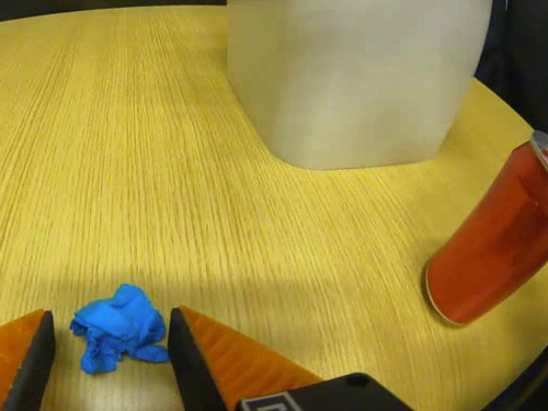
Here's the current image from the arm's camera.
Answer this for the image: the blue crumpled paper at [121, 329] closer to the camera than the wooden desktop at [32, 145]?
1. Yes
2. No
1. Yes
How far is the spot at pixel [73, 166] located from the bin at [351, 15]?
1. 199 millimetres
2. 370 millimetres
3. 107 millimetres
1. 199 millimetres
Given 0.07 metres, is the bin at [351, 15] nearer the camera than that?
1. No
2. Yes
1. No
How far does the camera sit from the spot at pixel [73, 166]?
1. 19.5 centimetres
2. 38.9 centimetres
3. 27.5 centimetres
1. 19.5 centimetres
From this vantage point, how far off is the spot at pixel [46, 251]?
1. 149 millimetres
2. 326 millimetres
1. 149 millimetres
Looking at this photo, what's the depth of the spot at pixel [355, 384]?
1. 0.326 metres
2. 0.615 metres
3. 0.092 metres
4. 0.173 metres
3. 0.092 metres
